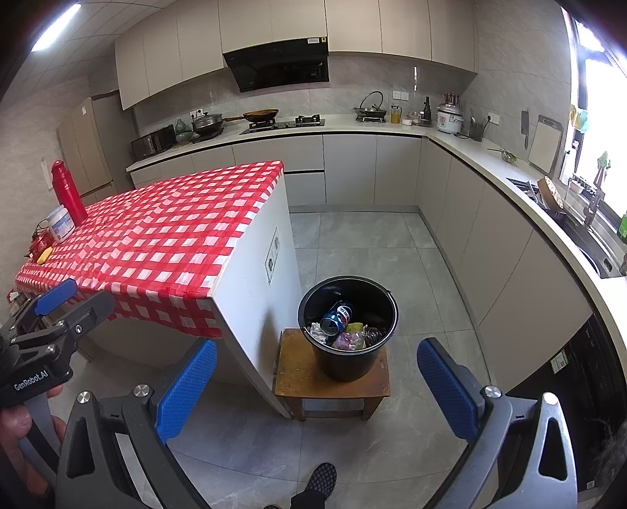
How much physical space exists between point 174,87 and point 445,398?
2.994m

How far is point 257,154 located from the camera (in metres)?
1.848

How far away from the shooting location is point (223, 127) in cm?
213.7

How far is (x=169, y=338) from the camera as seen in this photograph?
772 millimetres

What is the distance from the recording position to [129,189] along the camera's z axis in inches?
80.29

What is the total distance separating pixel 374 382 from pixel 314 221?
5.472ft

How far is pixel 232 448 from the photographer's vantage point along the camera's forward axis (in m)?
0.855

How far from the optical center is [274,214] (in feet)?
2.523

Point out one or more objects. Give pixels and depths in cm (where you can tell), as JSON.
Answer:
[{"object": "island worktop", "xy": [164, 239], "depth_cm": 51.6}, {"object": "low wooden stool", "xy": [330, 383], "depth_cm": 68.1}, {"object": "red flask", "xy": [68, 192]}, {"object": "white tub", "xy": [60, 228]}, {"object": "black bucket", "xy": [348, 327], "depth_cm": 64.1}]

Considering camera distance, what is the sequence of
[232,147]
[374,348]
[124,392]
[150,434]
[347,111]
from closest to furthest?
[150,434] < [374,348] < [124,392] < [232,147] < [347,111]

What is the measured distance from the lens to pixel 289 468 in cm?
79.0

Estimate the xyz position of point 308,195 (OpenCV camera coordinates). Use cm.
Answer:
(-5.6, -67.9, 213.2)

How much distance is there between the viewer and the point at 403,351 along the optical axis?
3.871ft

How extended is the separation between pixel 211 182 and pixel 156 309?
1.780 ft

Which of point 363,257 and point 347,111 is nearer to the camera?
point 363,257

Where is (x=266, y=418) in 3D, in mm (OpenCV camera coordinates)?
(-231, 708, 973)

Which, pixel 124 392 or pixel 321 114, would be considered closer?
pixel 124 392

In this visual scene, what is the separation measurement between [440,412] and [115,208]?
5.894 feet
